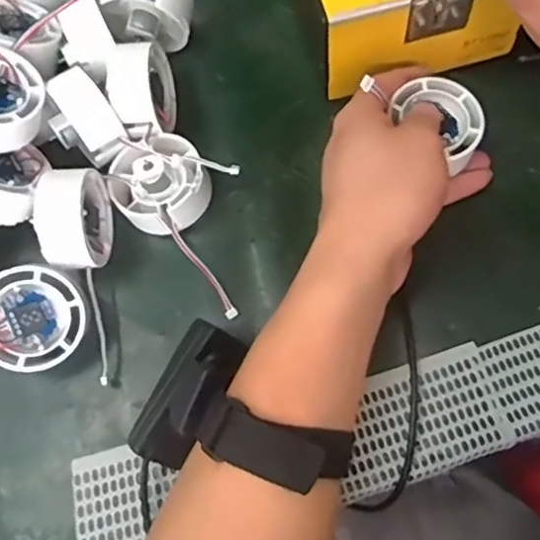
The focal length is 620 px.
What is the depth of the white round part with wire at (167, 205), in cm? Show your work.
Endpoints: (107, 182), (238, 312)
Actual size ≈ 10.4 cm
Size in pixels = √((238 − 107)² + (312 − 182)²) = 185 px
Depth = focal length × actual size ÷ size in pixels = 620 × 10.4 ÷ 185 = 34.9 cm
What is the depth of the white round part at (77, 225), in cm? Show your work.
Endpoints: (72, 168), (72, 269)
Actual size ≈ 5.5 cm
Size in pixels = 269 − 168 = 101 px
Depth = focal length × actual size ÷ size in pixels = 620 × 5.5 ÷ 101 = 33.8 cm
